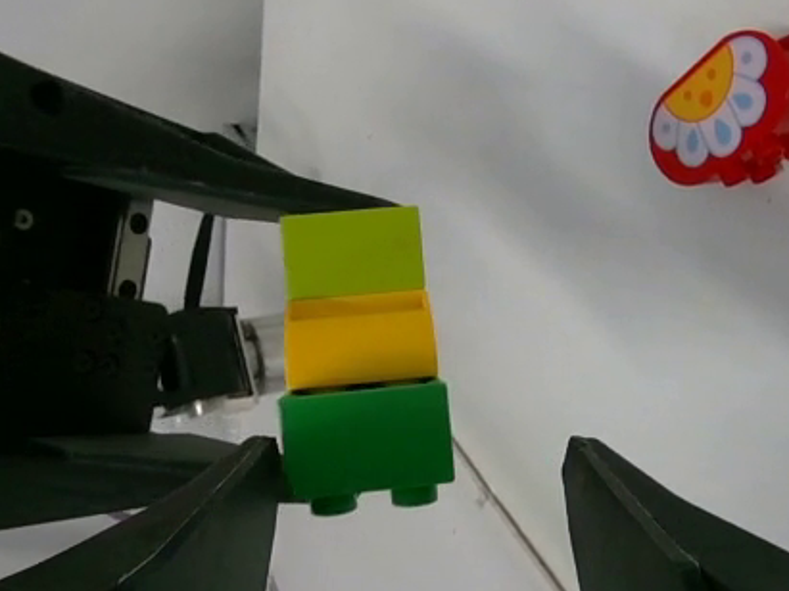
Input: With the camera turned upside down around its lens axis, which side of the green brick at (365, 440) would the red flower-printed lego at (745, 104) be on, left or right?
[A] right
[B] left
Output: B
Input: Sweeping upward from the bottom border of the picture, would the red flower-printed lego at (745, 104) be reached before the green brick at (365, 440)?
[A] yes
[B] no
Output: B
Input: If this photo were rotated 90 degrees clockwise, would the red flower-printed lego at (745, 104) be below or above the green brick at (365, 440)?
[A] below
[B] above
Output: A
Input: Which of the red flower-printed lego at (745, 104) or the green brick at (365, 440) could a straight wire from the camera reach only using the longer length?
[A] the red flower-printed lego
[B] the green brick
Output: A
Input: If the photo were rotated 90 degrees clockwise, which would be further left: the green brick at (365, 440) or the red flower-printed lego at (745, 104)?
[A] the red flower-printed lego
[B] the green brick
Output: B
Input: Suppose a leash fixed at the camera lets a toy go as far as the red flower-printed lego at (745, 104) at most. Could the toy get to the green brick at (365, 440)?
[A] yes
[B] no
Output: A
